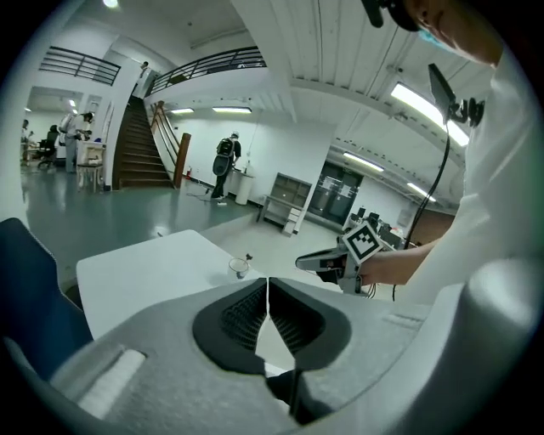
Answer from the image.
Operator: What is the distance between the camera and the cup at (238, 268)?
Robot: 1.6 feet.
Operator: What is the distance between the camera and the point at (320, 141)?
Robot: 9.1 feet.
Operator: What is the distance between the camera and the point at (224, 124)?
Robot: 10.9 feet.
